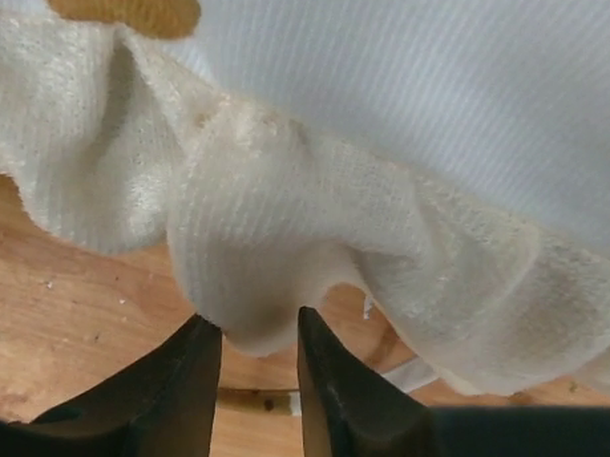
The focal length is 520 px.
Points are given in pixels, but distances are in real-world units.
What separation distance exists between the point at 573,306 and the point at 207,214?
0.07 metres

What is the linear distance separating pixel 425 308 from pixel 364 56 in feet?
0.18

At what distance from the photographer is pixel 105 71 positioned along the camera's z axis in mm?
82

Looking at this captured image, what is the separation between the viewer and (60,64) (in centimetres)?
8.0

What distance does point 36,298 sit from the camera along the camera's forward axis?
204 mm

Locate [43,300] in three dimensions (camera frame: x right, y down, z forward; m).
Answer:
(-0.107, 0.030, 0.204)

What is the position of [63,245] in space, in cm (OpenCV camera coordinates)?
(-9.9, 0.7, 20.6)

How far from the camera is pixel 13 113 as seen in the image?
0.08 meters

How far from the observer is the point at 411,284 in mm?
104

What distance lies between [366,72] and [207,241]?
0.04 metres

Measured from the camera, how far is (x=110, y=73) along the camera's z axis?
0.275 ft

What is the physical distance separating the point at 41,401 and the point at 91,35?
176mm

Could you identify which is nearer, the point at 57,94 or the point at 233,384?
the point at 57,94

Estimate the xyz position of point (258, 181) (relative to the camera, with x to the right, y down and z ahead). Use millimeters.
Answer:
(-8, -8, 84)

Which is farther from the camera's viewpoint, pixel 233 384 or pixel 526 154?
pixel 233 384

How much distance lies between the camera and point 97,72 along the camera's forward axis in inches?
3.21

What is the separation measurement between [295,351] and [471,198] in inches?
5.80

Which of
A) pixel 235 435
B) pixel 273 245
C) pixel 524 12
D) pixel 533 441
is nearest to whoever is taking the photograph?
pixel 533 441

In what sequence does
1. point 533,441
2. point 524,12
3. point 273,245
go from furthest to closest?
point 273,245
point 524,12
point 533,441

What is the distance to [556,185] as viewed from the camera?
0.273 feet

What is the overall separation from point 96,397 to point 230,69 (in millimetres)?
56

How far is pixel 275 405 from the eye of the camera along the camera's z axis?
0.716ft

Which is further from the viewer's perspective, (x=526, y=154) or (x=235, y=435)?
(x=235, y=435)
